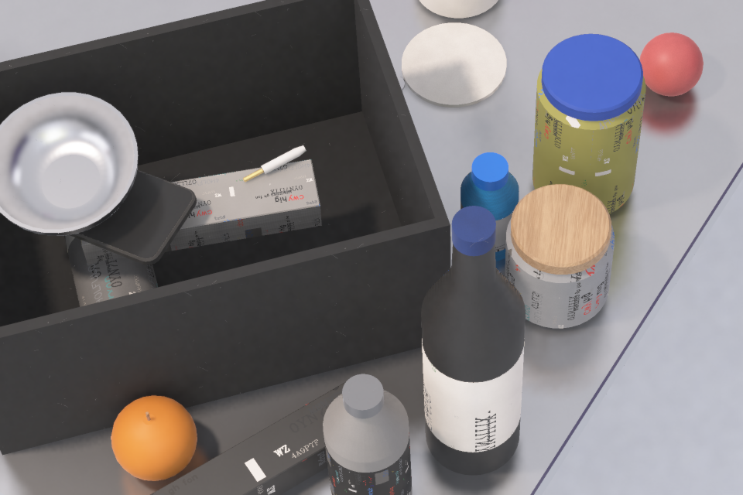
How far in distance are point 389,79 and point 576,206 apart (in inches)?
7.20

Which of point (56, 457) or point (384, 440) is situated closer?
point (384, 440)

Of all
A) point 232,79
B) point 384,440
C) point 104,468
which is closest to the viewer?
point 384,440

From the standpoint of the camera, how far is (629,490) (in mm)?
2345

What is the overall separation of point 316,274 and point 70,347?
19.4 centimetres

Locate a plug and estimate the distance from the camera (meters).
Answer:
(277,162), 1.576 meters

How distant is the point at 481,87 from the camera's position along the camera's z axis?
175.0 centimetres

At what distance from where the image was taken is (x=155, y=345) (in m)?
1.494

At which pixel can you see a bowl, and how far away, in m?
[65,163], 1.569 m

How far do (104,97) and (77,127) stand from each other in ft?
0.221

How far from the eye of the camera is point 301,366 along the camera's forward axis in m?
1.580

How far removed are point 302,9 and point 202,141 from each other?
6.95 inches

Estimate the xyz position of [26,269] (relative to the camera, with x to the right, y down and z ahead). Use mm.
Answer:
(-296, 19, 1662)

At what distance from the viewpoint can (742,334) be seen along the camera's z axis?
246.0 cm

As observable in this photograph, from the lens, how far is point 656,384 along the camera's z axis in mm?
2424

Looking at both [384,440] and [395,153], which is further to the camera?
[395,153]

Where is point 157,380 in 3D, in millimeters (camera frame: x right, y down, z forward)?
(-170, 106, 1538)

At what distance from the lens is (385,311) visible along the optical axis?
60.83 inches

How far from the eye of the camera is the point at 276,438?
60.06 inches
